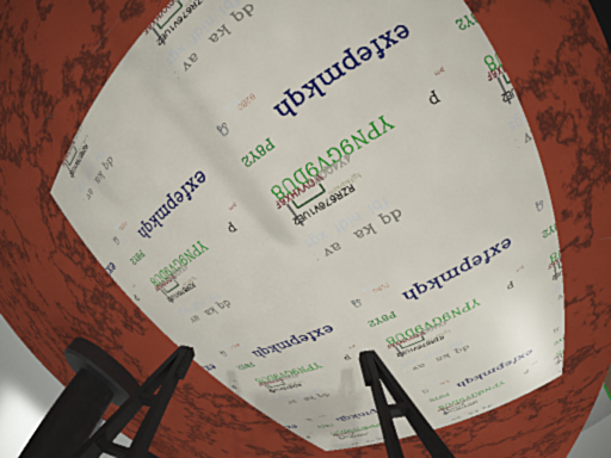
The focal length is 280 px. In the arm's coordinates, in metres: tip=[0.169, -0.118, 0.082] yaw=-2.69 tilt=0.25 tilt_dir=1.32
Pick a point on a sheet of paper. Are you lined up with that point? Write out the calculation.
Sheet of paper: at (326, 208)
Spot straight below the gripper: (290, 302)
Gap right in the picture ≈ 0.013 m
Gap up in the picture ≈ 0.046 m
Picture right, in the arm's axes = (cos(yaw), sin(yaw)) = (cos(-2.69), sin(-2.69)) = (-0.900, -0.436)
Picture up, in the arm's axes = (-sin(yaw), cos(yaw)) = (0.436, -0.900)
Move = gap right × picture right + gap up × picture up = 0.013 × (-0.900, -0.436) + 0.046 × (0.436, -0.900) = (0.008, -0.047) m
Target = tip + move = (0.169, -0.118) + (0.008, -0.047) = (0.177, -0.165) m
Distance to move = √(0.008² + (-0.047)²) = 0.048 m
Lined up (within 0.02 m)? 0.048 ≥ 0.02, so no
